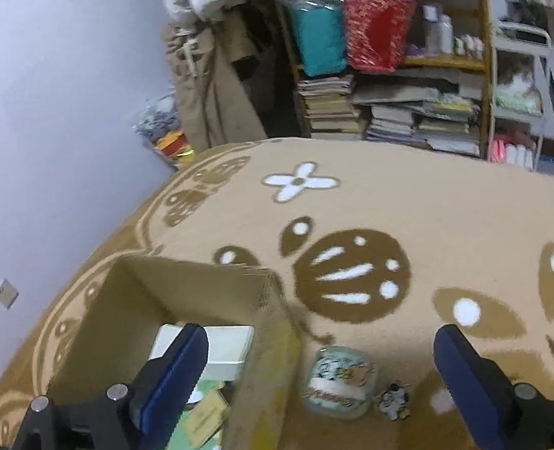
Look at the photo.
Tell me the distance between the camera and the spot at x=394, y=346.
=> I'd say 229 millimetres.
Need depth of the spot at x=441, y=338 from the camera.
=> It's 92 millimetres away.
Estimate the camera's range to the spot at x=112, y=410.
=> Somewhere near 61 millimetres.
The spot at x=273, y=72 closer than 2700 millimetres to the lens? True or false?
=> true
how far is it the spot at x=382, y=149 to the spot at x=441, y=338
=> Just about 409 millimetres.
